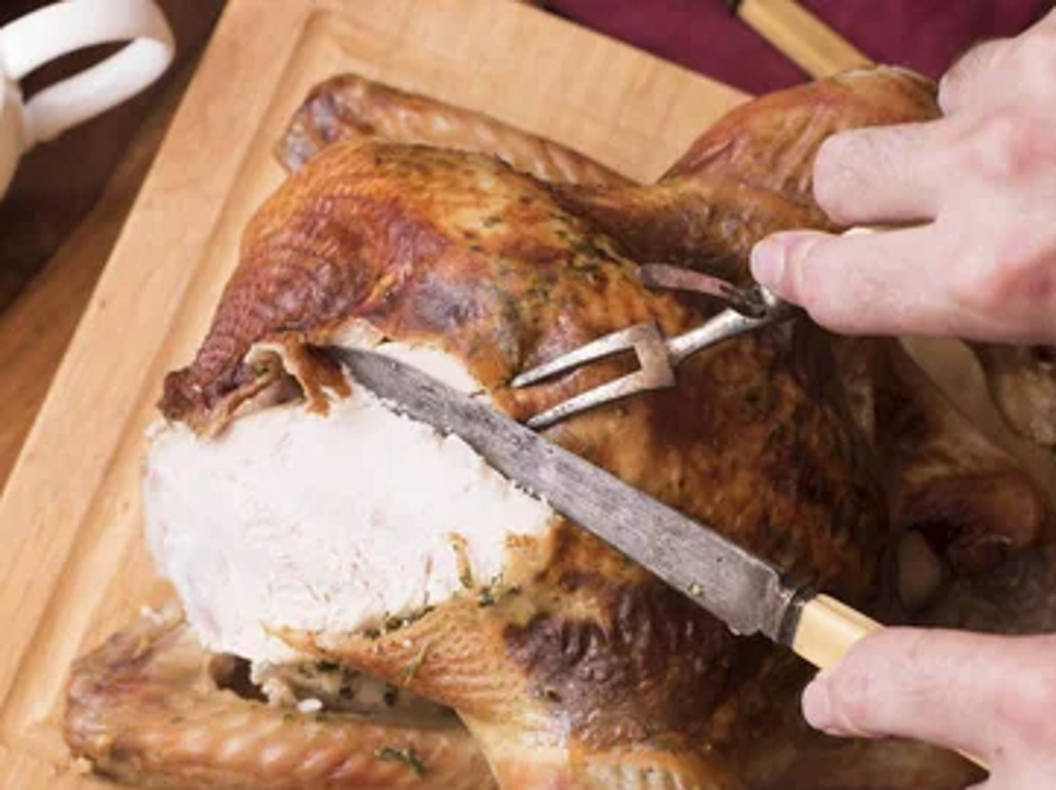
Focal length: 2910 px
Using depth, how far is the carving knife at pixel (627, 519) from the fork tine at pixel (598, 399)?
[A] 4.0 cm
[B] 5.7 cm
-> A
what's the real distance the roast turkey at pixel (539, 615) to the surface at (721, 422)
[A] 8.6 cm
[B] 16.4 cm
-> A
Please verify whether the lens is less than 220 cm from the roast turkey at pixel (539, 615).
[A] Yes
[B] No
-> A
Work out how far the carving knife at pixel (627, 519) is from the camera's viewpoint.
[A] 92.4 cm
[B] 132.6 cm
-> A
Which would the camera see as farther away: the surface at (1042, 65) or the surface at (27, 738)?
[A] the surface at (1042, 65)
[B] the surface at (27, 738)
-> B
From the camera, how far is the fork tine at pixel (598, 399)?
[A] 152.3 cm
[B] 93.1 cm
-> B
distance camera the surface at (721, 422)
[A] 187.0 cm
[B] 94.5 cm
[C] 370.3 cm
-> B
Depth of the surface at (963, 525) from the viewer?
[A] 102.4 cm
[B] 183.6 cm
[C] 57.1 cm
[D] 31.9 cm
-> A
